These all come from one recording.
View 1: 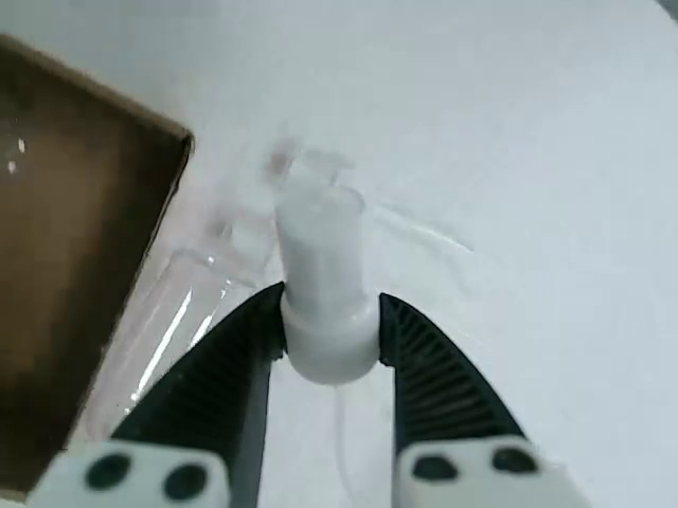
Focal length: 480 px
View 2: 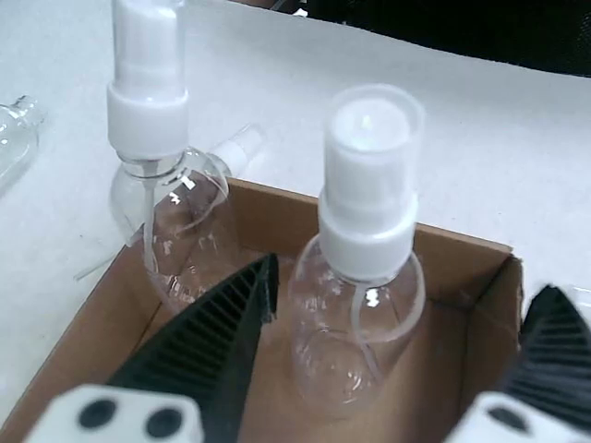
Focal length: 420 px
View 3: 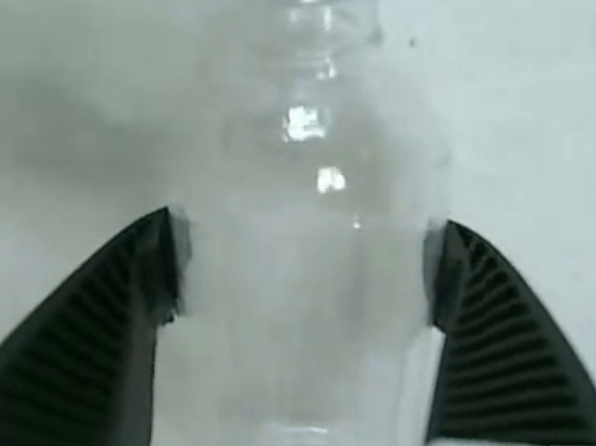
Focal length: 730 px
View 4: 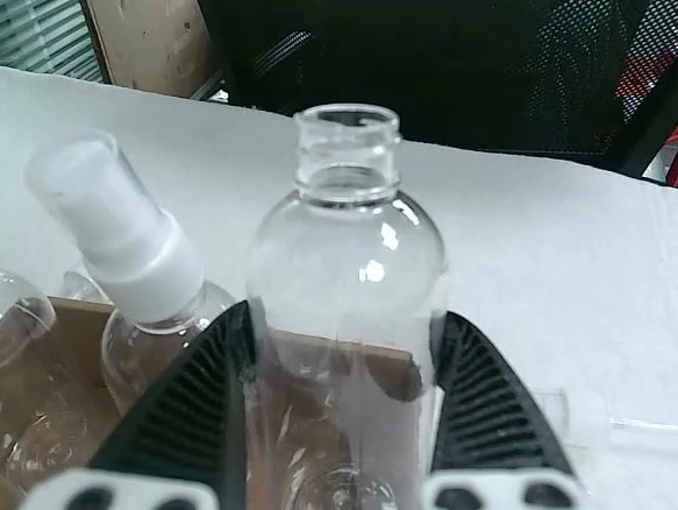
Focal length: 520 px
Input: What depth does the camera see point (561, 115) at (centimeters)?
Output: ~47.7 cm
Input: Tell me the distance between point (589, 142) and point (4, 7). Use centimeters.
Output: ~94.3 cm
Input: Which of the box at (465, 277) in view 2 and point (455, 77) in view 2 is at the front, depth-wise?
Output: The box at (465, 277) in view 2
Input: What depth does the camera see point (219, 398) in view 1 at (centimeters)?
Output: ~9.5 cm
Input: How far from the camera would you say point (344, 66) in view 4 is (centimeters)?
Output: ~51.2 cm
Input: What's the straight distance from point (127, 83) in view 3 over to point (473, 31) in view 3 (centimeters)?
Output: ~5.8 cm
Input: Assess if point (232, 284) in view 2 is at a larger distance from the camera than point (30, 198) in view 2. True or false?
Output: False
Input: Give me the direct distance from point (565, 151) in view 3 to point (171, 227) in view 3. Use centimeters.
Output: ~7.1 cm
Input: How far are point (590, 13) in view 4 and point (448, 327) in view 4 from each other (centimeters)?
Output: ~38.5 cm
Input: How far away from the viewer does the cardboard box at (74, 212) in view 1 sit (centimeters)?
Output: ~21.9 cm
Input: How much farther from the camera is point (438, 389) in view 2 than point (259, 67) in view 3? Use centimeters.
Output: 7.2 cm
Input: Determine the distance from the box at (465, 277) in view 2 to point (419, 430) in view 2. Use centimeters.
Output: ~7.1 cm
